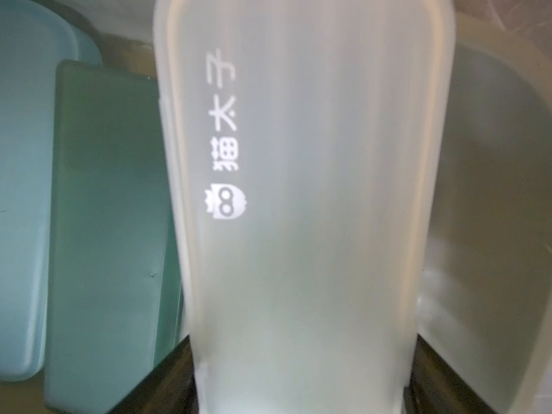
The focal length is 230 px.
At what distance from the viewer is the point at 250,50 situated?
65 millimetres

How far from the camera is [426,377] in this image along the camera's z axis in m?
0.068

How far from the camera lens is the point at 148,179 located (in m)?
0.138

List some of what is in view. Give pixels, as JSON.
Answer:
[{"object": "translucent white pencil case", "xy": [302, 179]}]

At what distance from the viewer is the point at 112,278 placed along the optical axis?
149 millimetres

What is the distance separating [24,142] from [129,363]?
0.137m

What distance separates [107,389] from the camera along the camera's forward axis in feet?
0.525

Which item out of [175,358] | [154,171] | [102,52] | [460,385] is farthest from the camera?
[102,52]

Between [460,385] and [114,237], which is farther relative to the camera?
[114,237]

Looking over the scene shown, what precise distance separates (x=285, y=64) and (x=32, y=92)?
162mm

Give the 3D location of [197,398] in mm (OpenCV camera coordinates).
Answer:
(-27, 61, 83)

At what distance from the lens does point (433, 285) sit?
0.138 metres

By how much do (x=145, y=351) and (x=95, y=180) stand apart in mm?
101

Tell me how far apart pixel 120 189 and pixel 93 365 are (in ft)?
0.354

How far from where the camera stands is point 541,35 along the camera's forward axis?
0.410 ft

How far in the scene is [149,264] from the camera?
14.5cm

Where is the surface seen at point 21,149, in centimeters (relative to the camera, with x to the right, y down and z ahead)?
(-14.6, -3.1, 15.0)

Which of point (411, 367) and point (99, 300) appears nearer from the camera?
point (411, 367)
